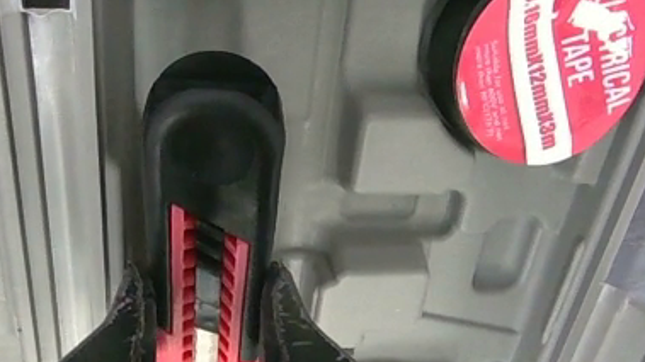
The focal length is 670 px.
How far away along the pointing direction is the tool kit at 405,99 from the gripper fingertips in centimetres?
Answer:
3.2
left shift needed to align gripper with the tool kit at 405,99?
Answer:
No.
